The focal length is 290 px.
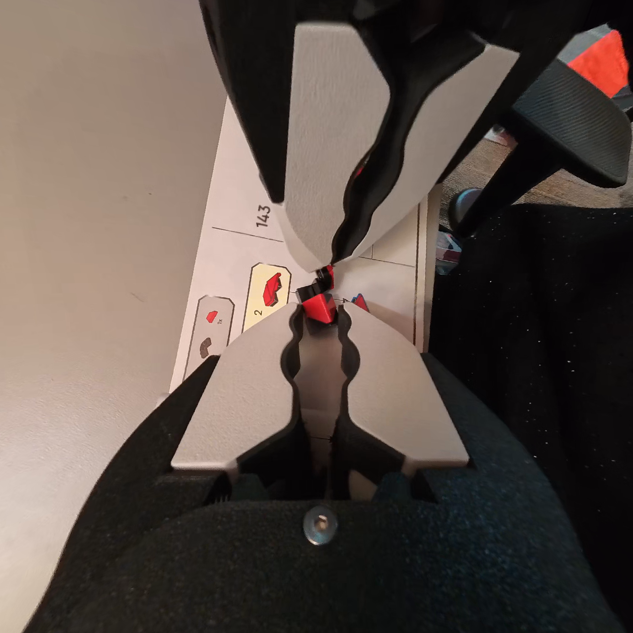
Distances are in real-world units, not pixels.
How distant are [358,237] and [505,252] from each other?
7.28 inches

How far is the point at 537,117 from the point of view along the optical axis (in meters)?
0.270

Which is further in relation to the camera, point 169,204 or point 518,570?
point 169,204

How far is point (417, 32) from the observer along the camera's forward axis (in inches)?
3.03

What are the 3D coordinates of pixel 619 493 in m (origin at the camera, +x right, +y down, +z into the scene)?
(0.159, 0.093, 0.144)

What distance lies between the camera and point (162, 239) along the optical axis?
14.3cm

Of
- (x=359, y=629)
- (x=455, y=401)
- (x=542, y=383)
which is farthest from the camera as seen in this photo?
(x=542, y=383)

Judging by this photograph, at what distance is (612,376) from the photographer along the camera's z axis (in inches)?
6.40

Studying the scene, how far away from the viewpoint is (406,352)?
0.310ft

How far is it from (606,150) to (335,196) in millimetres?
378

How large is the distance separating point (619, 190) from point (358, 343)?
1.868 metres

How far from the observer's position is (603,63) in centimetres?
104.7

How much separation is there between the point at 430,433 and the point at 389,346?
35 mm

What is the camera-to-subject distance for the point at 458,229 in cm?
48.3

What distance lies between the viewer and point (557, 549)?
48 millimetres

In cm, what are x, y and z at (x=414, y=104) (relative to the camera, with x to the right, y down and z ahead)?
(2.6, -5.6, 7.7)

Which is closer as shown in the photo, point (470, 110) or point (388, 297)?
point (470, 110)

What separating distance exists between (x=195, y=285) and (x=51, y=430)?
3.25 inches

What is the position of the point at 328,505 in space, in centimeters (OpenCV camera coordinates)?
(0.2, 3.5, 5.1)

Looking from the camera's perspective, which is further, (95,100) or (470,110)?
(95,100)

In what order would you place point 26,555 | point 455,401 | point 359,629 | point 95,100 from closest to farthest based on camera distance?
point 359,629 < point 455,401 < point 26,555 < point 95,100

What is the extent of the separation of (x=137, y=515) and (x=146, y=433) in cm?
2.0

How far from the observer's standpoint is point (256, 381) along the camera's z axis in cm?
8.4
